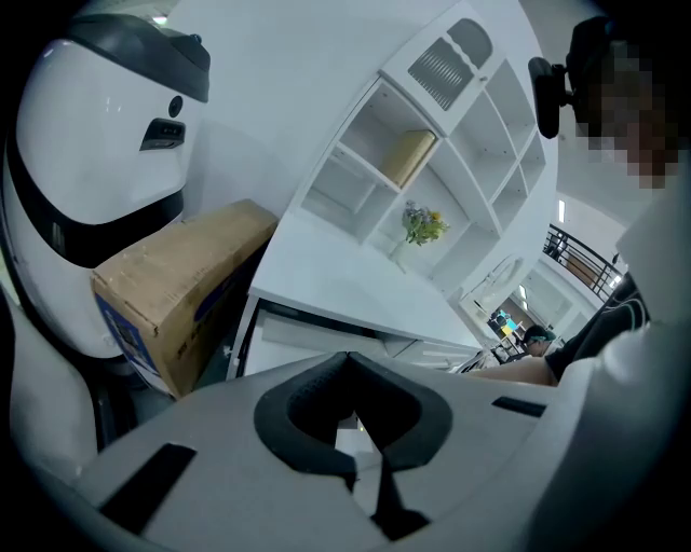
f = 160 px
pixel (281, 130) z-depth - 51.0 cm.
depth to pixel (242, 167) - 55.6 cm.
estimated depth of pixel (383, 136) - 58.3 cm.
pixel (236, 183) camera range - 58.8 cm.
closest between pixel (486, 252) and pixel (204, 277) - Pixel (204, 277).
